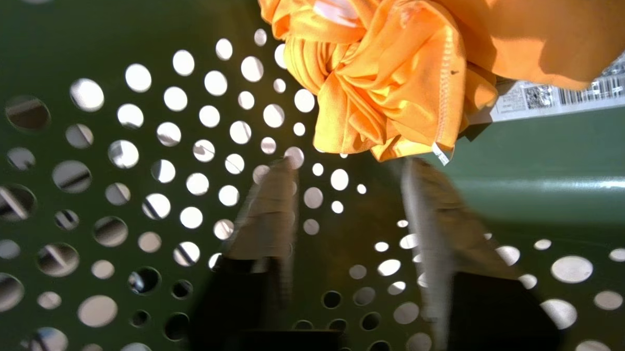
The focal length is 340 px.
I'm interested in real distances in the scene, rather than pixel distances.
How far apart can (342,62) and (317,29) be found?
25 mm

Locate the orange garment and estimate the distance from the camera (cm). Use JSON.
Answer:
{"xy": [394, 80], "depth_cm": 20.3}

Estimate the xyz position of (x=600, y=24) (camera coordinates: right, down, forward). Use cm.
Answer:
(12.2, -6.4, 13.9)

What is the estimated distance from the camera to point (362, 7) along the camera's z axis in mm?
192

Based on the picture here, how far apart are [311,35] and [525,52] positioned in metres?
0.120

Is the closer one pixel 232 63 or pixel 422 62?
pixel 422 62

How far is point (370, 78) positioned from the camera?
8.44 inches

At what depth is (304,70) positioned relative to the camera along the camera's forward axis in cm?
23.1

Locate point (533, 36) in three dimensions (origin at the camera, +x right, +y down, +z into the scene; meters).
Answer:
(0.108, -0.068, 0.161)

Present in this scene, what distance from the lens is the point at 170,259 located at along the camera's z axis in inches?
7.44

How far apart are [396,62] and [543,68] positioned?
75 mm

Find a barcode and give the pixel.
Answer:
(571, 94)

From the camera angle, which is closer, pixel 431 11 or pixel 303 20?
pixel 431 11

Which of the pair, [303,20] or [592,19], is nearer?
[592,19]

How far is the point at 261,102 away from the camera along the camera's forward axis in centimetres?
24.9

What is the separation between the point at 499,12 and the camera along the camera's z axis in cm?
16.5

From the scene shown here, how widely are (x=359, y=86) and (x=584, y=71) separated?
116mm

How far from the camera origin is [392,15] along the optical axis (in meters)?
0.184

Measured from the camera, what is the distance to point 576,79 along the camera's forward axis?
0.506 ft
